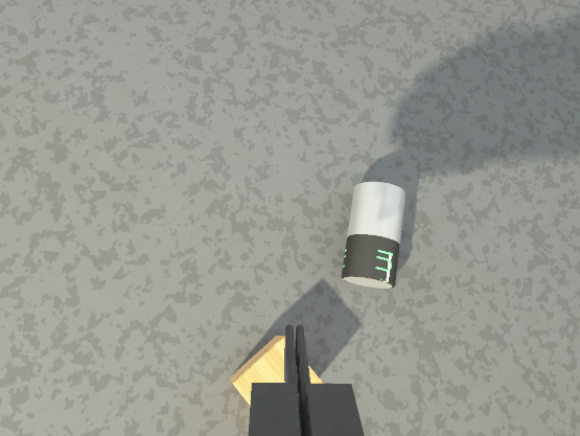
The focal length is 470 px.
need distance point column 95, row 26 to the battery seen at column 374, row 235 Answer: Looks like 24.1 cm.
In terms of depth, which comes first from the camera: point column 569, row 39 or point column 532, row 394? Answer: The nearer one is point column 532, row 394.
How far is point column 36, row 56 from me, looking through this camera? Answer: 31.1 cm.
